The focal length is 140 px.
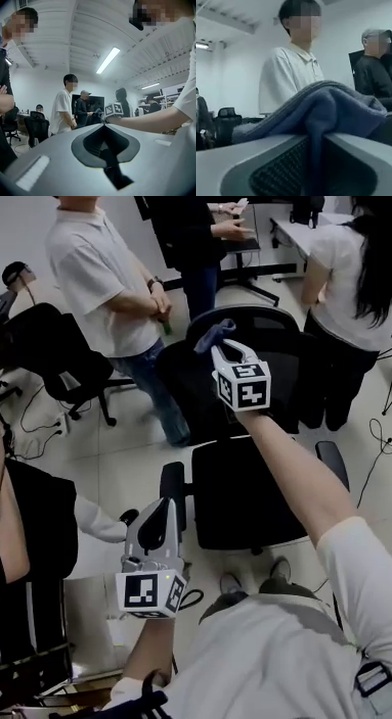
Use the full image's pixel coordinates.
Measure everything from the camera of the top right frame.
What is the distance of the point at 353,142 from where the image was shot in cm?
8.9

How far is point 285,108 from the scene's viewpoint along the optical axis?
0.108 metres

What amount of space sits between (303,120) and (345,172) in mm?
45

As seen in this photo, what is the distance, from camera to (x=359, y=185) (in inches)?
2.84

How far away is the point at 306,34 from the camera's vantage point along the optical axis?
0.637 metres

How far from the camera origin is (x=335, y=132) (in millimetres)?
108

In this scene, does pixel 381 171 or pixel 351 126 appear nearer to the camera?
pixel 381 171

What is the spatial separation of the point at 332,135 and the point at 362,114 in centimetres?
2.8

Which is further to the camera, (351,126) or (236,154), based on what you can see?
(351,126)

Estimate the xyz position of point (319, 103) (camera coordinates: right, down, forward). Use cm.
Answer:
(1.8, 0.4, 10.3)

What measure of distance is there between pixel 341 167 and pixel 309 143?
29 millimetres

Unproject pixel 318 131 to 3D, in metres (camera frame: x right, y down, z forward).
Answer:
(0.017, 0.025, 0.106)

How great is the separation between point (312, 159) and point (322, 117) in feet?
0.114

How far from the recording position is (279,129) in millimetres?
111

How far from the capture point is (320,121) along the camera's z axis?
10.5 cm

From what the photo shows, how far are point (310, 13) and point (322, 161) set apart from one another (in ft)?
2.147

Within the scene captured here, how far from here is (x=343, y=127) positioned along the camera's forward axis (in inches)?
4.30

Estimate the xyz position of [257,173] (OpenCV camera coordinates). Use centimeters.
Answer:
(-1.7, 3.6, 6.8)

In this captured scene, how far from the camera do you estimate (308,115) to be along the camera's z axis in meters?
0.106

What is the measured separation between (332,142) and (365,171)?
33 mm

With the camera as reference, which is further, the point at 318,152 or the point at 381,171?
the point at 318,152
